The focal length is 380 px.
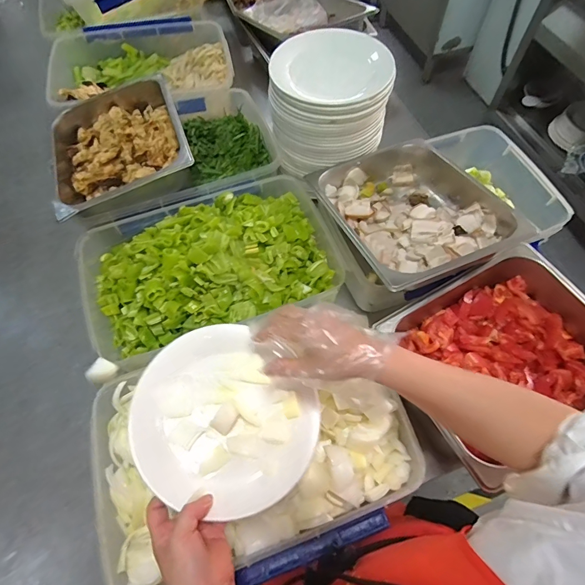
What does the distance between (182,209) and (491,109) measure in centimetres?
203.7

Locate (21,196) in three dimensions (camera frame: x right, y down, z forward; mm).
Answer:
(-1471, -522, 2068)

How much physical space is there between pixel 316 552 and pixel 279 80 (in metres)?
0.774

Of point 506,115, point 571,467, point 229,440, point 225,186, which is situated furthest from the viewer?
point 506,115

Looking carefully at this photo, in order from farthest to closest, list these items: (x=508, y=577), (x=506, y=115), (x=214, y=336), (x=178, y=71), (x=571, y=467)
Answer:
(x=506, y=115), (x=178, y=71), (x=214, y=336), (x=571, y=467), (x=508, y=577)

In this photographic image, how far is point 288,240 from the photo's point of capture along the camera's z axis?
72.7cm

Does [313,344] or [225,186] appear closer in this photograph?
[313,344]

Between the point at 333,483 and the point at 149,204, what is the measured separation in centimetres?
59.6

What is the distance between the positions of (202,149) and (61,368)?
5.219ft

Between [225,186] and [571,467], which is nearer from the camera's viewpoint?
[571,467]

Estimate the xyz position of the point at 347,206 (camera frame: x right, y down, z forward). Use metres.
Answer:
(0.109, -0.170, 0.755)

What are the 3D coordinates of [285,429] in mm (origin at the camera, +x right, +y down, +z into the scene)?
(-9, 178, 498)

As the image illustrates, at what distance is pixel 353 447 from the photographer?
52.6cm

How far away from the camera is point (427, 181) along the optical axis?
32.55 inches

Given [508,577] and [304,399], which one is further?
[304,399]

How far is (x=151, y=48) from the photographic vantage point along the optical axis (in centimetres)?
105.0

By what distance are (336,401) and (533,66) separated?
1985mm

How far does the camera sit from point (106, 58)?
3.435ft

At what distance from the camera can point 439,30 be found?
2.240 metres

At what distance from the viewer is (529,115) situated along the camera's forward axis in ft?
6.066

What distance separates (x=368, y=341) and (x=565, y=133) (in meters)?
1.924

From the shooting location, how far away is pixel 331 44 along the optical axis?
2.514 ft

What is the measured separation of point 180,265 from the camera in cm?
64.9
